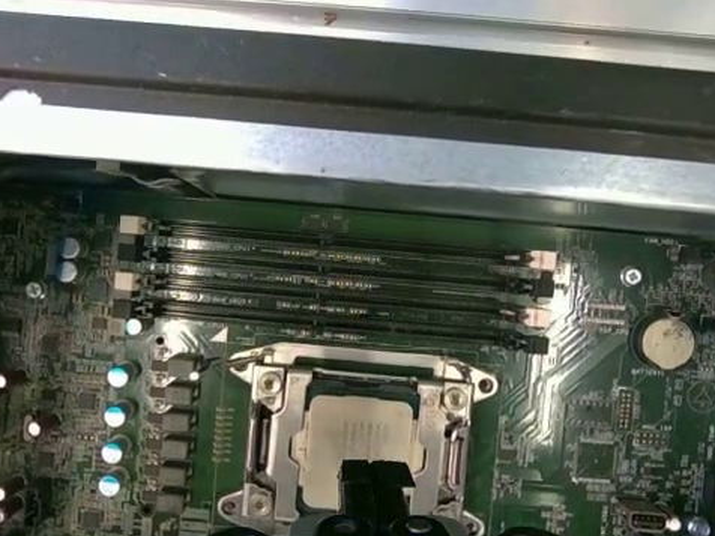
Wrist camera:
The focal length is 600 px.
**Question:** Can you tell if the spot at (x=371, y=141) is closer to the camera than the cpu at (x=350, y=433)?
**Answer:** Yes.

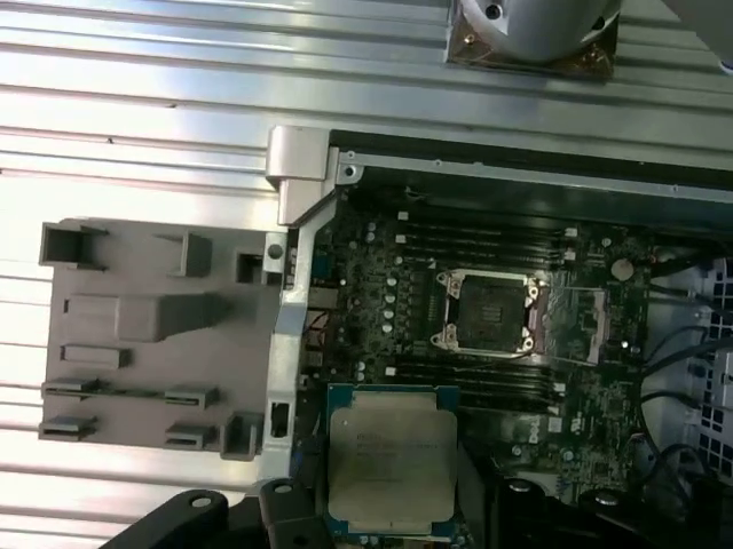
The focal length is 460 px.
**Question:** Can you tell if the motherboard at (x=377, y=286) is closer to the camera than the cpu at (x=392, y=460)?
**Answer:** No.

